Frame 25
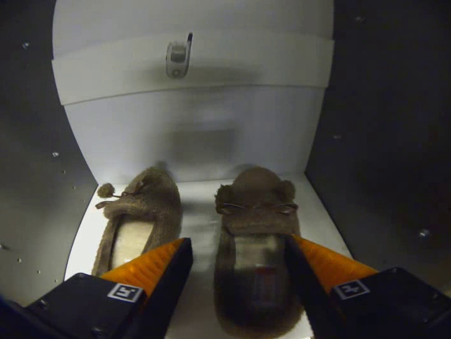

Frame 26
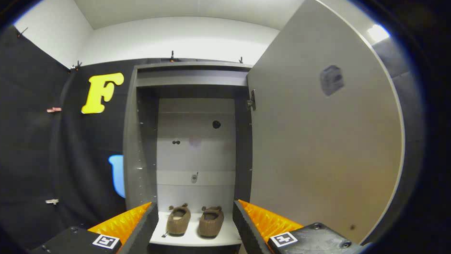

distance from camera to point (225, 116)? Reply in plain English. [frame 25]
Along the camera's viewing axis, point (225, 116) is 227 mm out.

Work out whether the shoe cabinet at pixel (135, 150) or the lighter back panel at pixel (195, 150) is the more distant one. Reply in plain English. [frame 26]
Looking at the shoe cabinet at pixel (135, 150) and the lighter back panel at pixel (195, 150), the one further back is the lighter back panel.

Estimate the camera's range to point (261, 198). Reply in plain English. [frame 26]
Measured from the camera, point (261, 198) is 346 mm away.

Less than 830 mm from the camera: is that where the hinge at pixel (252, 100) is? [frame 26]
yes

